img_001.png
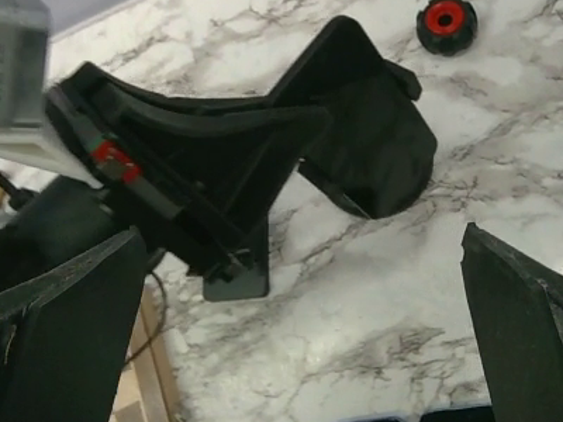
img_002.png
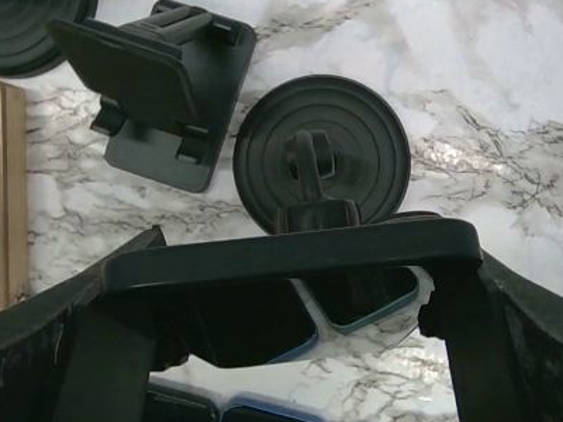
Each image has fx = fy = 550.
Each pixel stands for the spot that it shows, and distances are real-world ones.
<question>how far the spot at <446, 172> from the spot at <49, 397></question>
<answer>30.1 centimetres</answer>
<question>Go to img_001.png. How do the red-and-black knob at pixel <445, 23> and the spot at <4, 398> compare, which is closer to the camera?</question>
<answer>The spot at <4, 398></answer>
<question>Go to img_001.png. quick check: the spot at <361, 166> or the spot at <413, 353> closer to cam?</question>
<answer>The spot at <361, 166></answer>
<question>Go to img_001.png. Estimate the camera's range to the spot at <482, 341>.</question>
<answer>13.0 centimetres</answer>
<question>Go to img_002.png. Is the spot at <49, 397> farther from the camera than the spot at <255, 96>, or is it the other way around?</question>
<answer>The spot at <255, 96></answer>
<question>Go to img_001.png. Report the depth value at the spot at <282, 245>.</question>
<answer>55.3 centimetres</answer>
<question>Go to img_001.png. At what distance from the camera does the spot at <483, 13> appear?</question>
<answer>52.4 centimetres</answer>
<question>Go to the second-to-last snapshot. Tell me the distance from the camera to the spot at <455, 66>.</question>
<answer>52.3 centimetres</answer>
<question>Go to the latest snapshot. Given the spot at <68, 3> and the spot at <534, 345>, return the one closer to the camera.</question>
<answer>The spot at <534, 345></answer>
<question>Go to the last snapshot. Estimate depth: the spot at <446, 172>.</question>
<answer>34.9 centimetres</answer>
